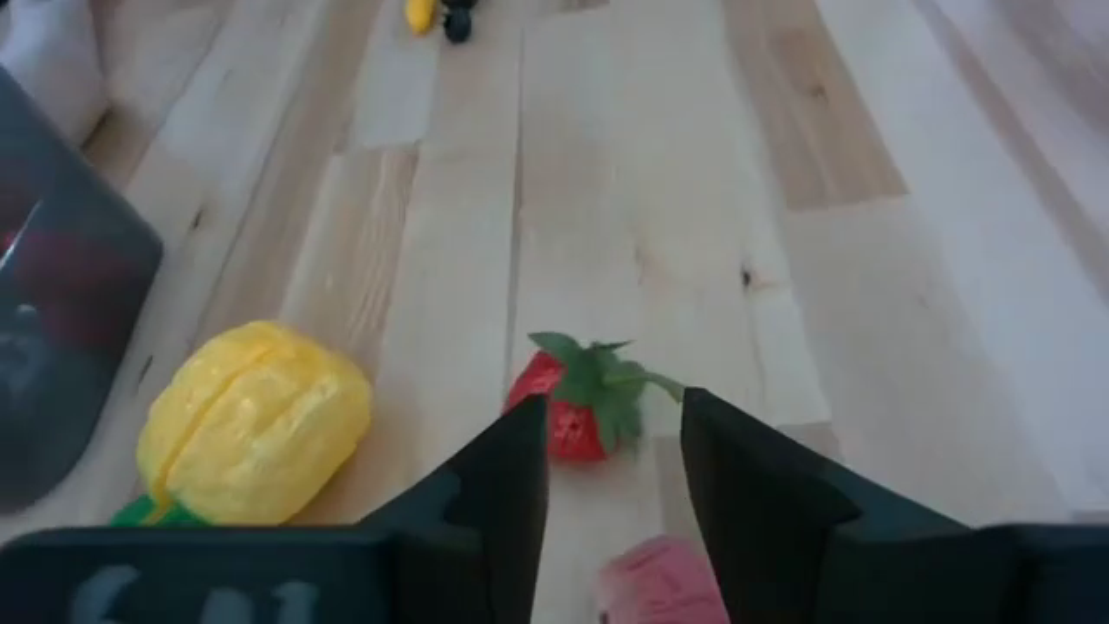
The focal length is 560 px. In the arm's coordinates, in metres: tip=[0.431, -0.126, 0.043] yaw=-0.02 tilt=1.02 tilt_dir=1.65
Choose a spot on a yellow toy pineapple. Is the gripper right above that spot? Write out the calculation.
Yellow toy pineapple: at (255, 427)
Where the gripper would land: (628, 495)
Gap right in the picture ≈ -0.084 m
Gap up in the picture ≈ 0.008 m
Picture right, in the arm's axes = (cos(yaw), sin(yaw)) = (cos(-0.02), sin(-0.02)) = (1.000, -0.020)
Picture up, in the arm's axes = (-sin(yaw), cos(yaw)) = (0.020, 1.000)
Move = gap right × picture right + gap up × picture up = -0.084 × (1.000, -0.020) + 0.008 × (0.020, 1.000) = (-0.084, 0.010) m
New position = tip + move = (0.431, -0.126) + (-0.084, 0.010) = (0.347, -0.116) m
Length of the move = √((-0.084)² + 0.010²) = 0.085 m
Lined up (within 0.02 m)? 0.085 ≥ 0.02, so no
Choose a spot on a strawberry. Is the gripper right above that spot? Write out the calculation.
Strawberry: at (591, 382)
Where the gripper would land: (628, 495)
Gap right in the picture ≈ -0.006 m
Gap up in the picture ≈ 0.023 m
Picture right, in the arm's axes = (cos(yaw), sin(yaw)) = (cos(-0.02), sin(-0.02)) = (1.000, -0.020)
Picture up, in the arm's axes = (-sin(yaw), cos(yaw)) = (0.020, 1.000)
Move = gap right × picture right + gap up × picture up = -0.006 × (1.000, -0.020) + 0.023 × (0.020, 1.000) = (-0.006, 0.023) m
New position = tip + move = (0.431, -0.126) + (-0.006, 0.023) = (0.425, -0.103) m
Length of the move = √((-0.006)² + 0.023²) = 0.024 m
Lined up (within 0.02 m)? 0.024 ≥ 0.02, so no
